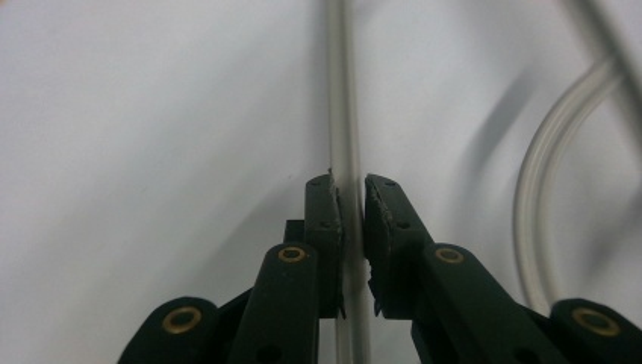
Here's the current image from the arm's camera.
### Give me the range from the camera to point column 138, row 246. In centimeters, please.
13.3 centimeters

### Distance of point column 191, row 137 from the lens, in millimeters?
143 millimeters

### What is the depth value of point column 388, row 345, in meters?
0.101 meters

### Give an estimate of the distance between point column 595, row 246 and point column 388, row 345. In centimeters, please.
9.1 centimeters

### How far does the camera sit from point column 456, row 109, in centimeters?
14.0 centimeters

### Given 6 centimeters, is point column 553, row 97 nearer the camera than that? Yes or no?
No

